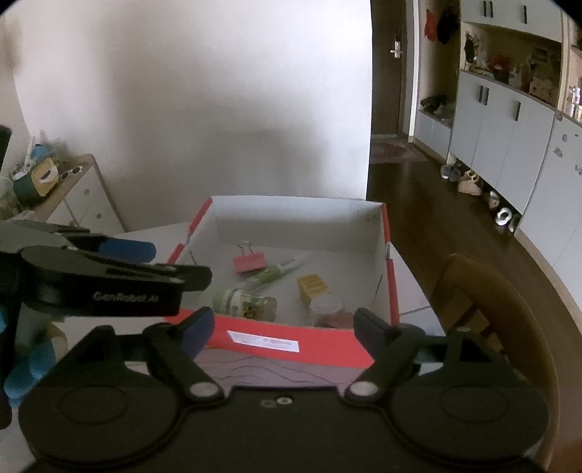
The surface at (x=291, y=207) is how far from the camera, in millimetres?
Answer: Approximately 401 millimetres.
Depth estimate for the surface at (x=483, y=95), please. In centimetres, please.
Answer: Approximately 133.6 centimetres.
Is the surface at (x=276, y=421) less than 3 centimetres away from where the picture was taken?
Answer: No
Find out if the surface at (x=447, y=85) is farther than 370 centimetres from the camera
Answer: No
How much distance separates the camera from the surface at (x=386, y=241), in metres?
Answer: About 0.311 metres.
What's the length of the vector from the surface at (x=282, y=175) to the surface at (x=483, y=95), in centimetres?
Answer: Close to 166.3 centimetres.
